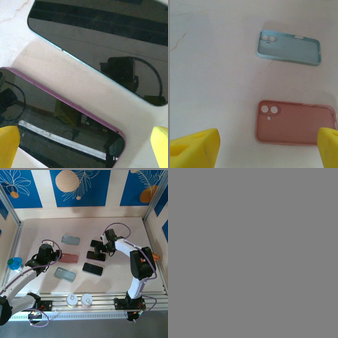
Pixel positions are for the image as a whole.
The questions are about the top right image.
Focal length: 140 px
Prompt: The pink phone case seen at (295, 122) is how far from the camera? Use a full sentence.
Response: From the lens, the pink phone case seen at (295, 122) is about 25.1 cm away.

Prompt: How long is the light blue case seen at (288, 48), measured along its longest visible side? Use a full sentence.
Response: The span of the light blue case seen at (288, 48) along its longest direction is 14.9 cm.

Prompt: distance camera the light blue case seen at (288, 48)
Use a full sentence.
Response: In camera coordinates, the light blue case seen at (288, 48) has a depth of 32.4 cm.

